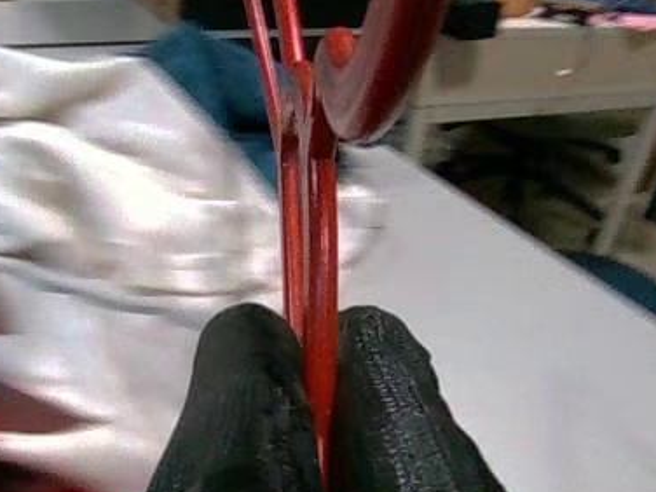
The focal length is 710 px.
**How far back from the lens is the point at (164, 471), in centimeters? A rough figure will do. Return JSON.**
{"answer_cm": 6}

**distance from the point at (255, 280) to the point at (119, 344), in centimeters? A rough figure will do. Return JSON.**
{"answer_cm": 7}

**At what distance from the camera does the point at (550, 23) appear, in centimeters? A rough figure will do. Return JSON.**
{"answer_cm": 111}

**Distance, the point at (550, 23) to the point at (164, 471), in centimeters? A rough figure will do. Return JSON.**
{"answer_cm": 115}

